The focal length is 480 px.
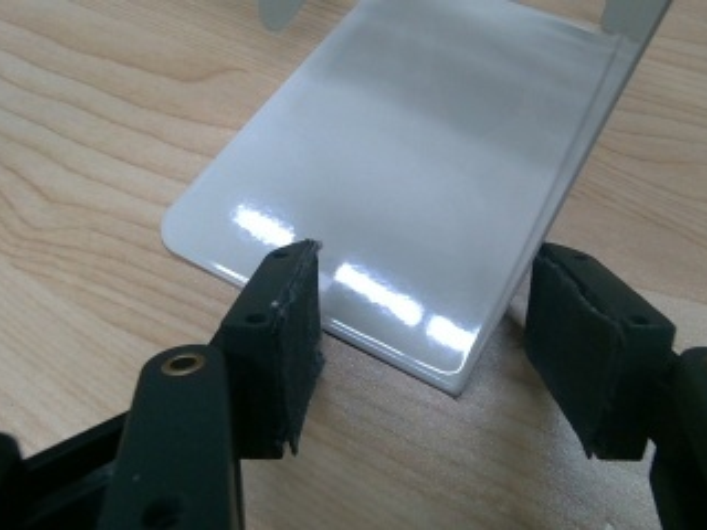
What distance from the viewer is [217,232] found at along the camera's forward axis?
0.124 meters

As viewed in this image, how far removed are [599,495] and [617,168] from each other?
86 millimetres

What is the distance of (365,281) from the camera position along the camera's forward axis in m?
0.115

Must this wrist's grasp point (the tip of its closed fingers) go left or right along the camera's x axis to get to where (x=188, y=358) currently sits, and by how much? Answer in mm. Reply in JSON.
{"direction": "left", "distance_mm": 39}

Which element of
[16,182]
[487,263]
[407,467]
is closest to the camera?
[407,467]

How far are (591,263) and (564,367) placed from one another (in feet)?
0.062

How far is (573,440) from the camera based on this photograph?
0.095 m

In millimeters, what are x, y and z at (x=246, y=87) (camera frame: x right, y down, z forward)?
(-33, -55, 152)

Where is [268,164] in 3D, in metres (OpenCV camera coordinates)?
(-0.023, -0.028, 0.135)

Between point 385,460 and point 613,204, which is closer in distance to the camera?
point 385,460

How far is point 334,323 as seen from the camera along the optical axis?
11.0cm

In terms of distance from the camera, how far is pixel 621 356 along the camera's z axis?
6.4 cm

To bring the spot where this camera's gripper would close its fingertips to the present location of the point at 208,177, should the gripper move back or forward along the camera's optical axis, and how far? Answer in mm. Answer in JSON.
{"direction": "forward", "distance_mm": 22}

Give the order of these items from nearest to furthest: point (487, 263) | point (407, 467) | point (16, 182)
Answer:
1. point (407, 467)
2. point (487, 263)
3. point (16, 182)

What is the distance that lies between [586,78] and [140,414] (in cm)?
15.3

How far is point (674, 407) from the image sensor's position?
6.0 centimetres

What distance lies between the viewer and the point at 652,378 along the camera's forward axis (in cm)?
6.5

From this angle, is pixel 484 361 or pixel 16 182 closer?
pixel 484 361

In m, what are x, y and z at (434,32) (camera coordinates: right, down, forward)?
(0.027, -0.078, 0.159)

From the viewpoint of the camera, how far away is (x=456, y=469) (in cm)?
9.4

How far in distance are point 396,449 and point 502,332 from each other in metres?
0.035

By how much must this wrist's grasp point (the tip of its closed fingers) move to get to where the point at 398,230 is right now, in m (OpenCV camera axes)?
(-0.005, -0.015, 0.010)

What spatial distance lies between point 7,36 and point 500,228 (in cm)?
17.5

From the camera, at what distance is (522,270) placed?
0.114 metres

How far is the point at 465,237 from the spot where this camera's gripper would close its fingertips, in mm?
20

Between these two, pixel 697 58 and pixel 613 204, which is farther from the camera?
pixel 697 58
